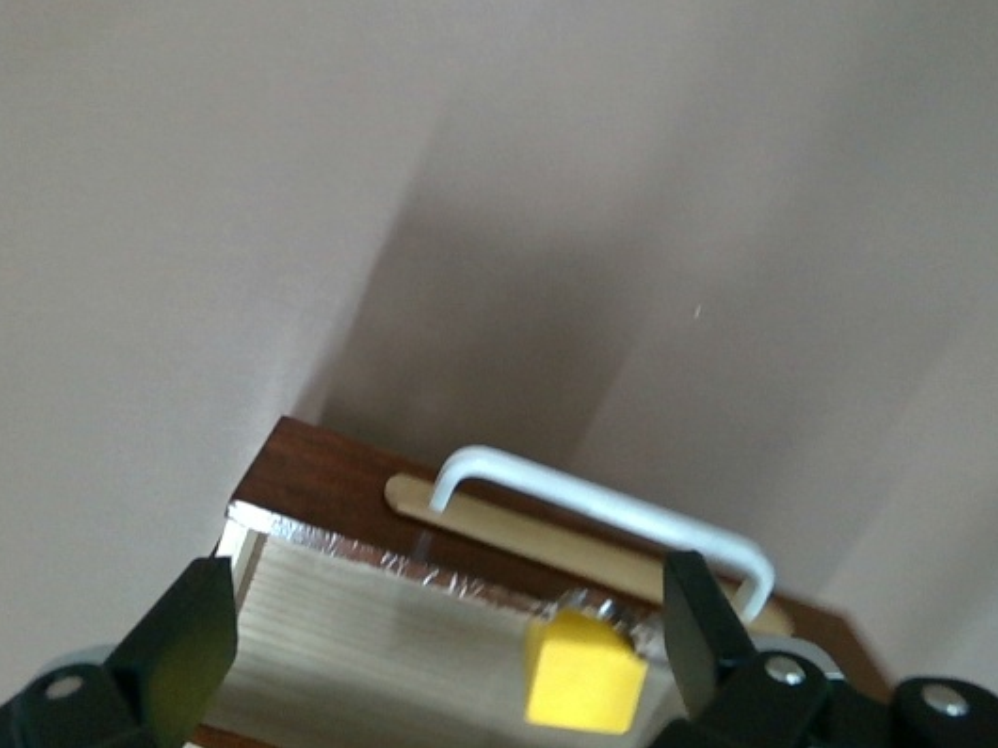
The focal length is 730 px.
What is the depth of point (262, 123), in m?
0.417
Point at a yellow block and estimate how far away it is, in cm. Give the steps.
Position in the image: (584, 673)
Edges: (527, 663), (642, 679)
Span in pixels = sqrt((642 - 527)^2 + (679 - 663)^2) = 116 px
True span: about 5.2 cm
Distance from the camera = focal length * true span / span in pixels = 730 * 5.2 / 116 = 32.7 cm
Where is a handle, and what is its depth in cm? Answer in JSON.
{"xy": [477, 462], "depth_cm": 32.4}
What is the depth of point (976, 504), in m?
0.497
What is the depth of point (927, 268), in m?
0.444
